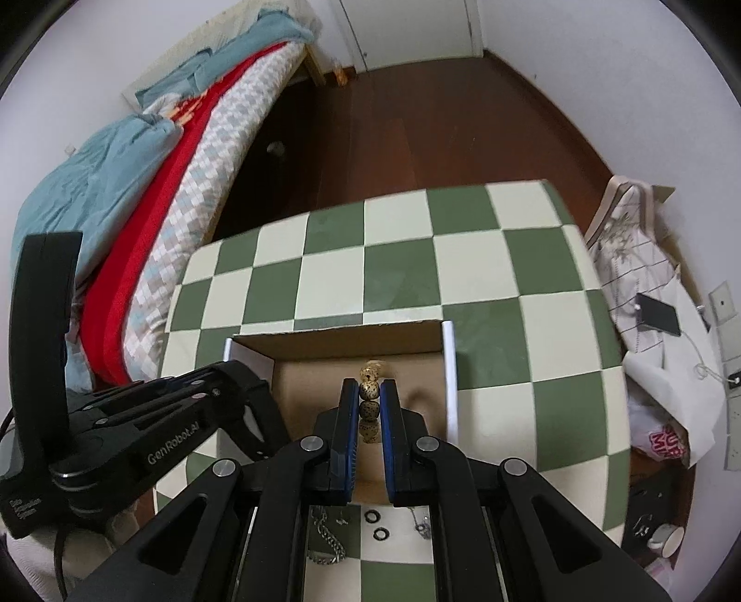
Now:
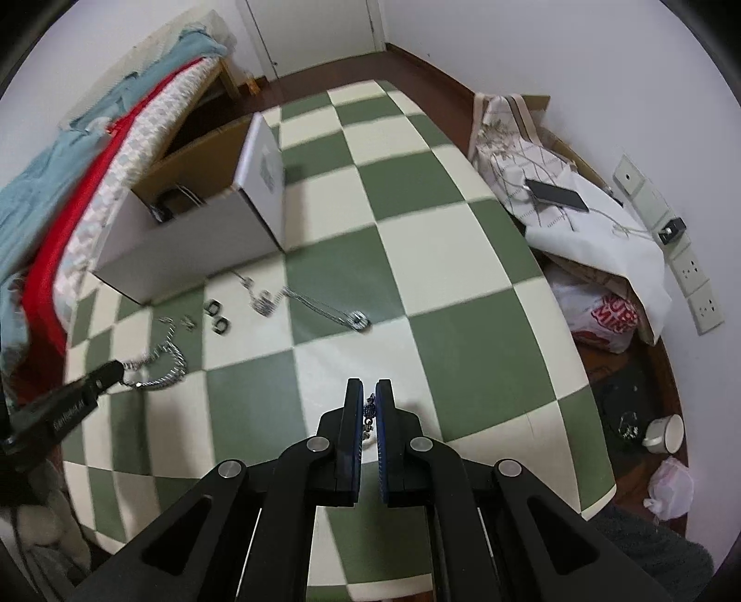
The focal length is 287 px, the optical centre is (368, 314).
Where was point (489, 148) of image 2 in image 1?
[611, 244]
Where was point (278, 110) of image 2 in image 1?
[423, 201]
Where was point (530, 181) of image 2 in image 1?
[641, 295]
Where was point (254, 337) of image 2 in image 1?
[414, 549]
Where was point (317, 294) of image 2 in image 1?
hidden
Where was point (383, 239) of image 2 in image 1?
hidden
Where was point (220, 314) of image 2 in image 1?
[380, 522]
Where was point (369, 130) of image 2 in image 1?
[548, 313]
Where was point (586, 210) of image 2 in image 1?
[679, 333]
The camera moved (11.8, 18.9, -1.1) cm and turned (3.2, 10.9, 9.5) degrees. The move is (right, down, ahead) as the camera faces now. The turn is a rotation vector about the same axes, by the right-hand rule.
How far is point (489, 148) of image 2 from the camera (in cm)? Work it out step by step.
In image 1: (611, 244)
Lens distortion: too large to triangulate
Estimated depth: about 54.3 cm
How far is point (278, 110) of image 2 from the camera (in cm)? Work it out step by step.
In image 1: (423, 201)
Lens distortion: too large to triangulate
Estimated depth: about 33.1 cm
